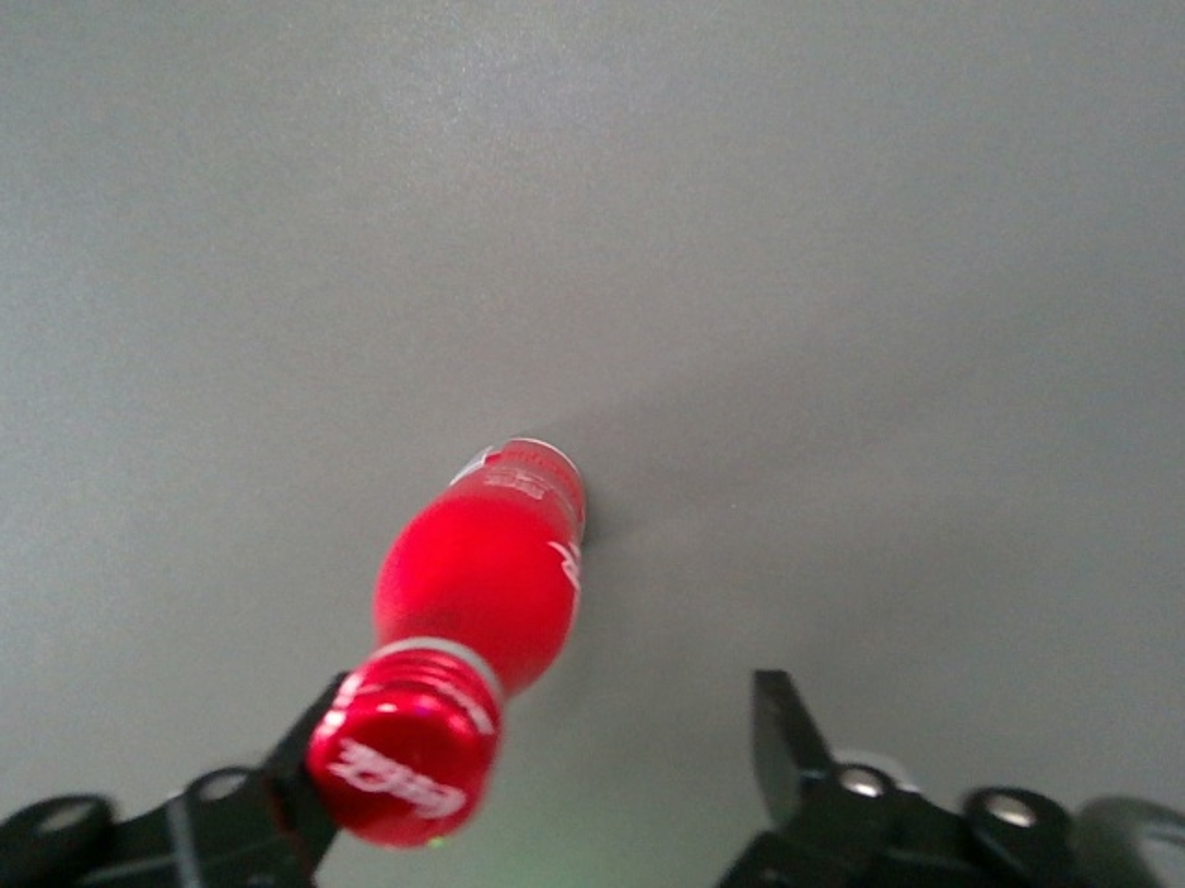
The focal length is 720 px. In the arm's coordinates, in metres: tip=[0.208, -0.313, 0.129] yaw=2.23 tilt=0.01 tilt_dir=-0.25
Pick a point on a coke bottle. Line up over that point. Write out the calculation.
Coke bottle: at (487, 589)
Where the gripper would land: (583, 524)
Gap right in the picture ≈ -0.013 m
Gap up in the picture ≈ 0.026 m (measured in the arm's xy plane; from this camera angle, the point appears below the landing spot)
Picture right, in the arm's axes = (cos(yaw), sin(yaw)) = (cos(2.23), sin(2.23)) = (-0.612, 0.790)
Picture up, in the arm's axes = (-sin(yaw), cos(yaw)) = (-0.790, -0.612)
Move = gap right × picture right + gap up × picture up = -0.013 × (-0.612, 0.790) + 0.026 × (-0.790, -0.612) = (-0.013, -0.026) m
New position = tip + move = (0.208, -0.313) + (-0.013, -0.026) = (0.195, -0.339) m
Length of the move = √((-0.013)² + (-0.026)²) = 0.029 m
Already lined up (within 0.02 m)? 0.029 ≥ 0.02, so no
